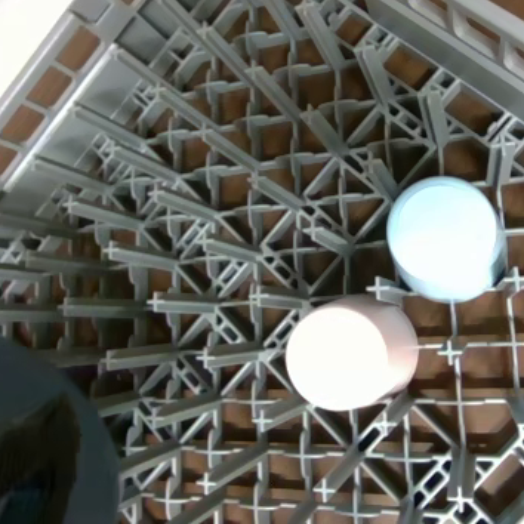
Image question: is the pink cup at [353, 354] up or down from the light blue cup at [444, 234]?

Down.

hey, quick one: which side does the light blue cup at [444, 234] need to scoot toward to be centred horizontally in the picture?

Left.

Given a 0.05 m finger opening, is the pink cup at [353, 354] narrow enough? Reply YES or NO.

NO.

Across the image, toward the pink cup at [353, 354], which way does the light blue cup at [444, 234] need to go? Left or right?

Left.

